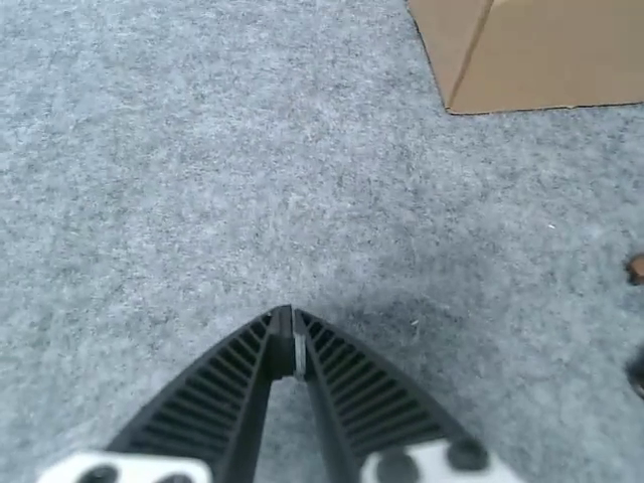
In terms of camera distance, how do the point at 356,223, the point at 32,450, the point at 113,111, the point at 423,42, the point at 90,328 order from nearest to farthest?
the point at 32,450 < the point at 90,328 < the point at 356,223 < the point at 113,111 < the point at 423,42

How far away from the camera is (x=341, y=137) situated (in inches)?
8.86

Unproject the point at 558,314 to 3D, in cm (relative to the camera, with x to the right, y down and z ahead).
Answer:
(9.8, 3.0, 18.8)

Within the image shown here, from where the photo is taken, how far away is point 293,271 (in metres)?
0.190

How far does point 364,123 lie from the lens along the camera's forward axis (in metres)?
0.230

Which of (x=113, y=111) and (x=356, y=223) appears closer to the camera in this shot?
(x=356, y=223)

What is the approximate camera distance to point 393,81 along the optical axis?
0.804 ft

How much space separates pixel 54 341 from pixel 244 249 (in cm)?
7.9

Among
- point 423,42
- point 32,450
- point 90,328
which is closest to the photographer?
point 32,450

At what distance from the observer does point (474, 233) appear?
20.3cm

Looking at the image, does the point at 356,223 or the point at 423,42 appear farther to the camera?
the point at 423,42

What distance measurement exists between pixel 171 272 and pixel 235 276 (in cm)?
2.6

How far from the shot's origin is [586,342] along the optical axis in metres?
0.183

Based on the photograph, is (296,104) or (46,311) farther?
(296,104)

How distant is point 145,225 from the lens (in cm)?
19.6

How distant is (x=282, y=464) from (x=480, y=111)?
189 millimetres

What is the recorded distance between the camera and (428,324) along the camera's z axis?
18.3 cm

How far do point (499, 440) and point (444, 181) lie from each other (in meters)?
0.112

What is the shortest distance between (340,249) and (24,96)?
0.176 m

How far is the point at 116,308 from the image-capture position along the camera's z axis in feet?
0.587

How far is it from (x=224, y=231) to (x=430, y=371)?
0.334ft

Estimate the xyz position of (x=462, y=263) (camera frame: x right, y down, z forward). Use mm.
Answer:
(61, 9, 196)

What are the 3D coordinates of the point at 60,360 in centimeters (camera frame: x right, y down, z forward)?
(-9.6, 4.4, 16.9)
